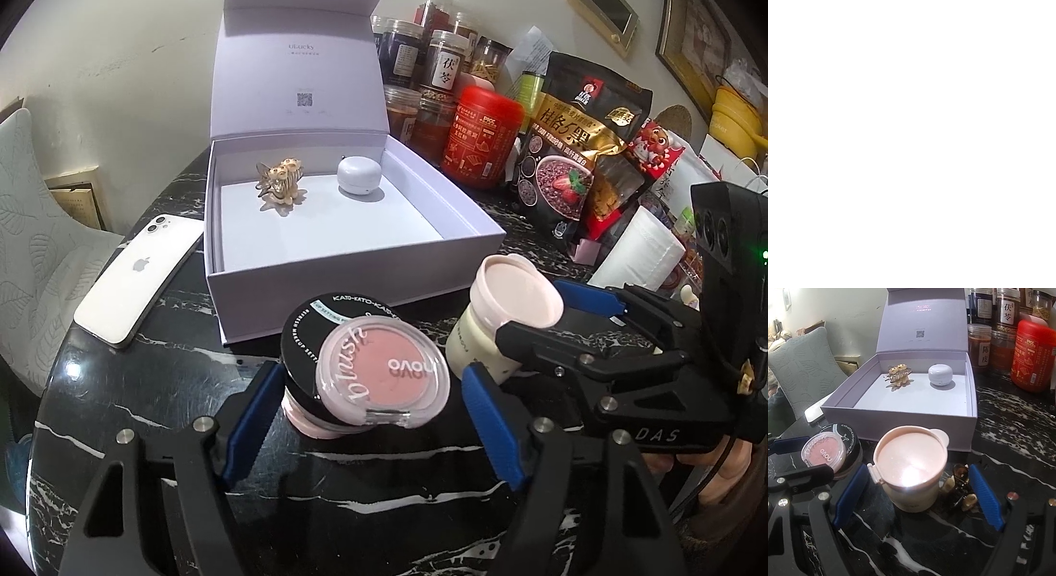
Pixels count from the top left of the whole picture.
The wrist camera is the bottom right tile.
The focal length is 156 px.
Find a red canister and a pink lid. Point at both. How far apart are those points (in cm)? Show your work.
Red canister: at (1034, 357), depth ~ 22.6 cm
Pink lid: at (911, 464), depth ~ 11.3 cm
Offset in the image plane ~ 28.6 cm
Depth offset = 22.6 - 11.3 = 11.3 cm
Total distance = sqrt(offset in the image plane**2 + depth offset**2) = sqrt(28.6**2 + 11.3**2) = 30.8 cm
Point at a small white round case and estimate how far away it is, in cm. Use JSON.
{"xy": [940, 376], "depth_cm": 29.2}
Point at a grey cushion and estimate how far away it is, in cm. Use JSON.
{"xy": [804, 367], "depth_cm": 68.1}
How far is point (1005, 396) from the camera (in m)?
0.28
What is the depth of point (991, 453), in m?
0.19
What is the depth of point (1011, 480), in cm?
15.6
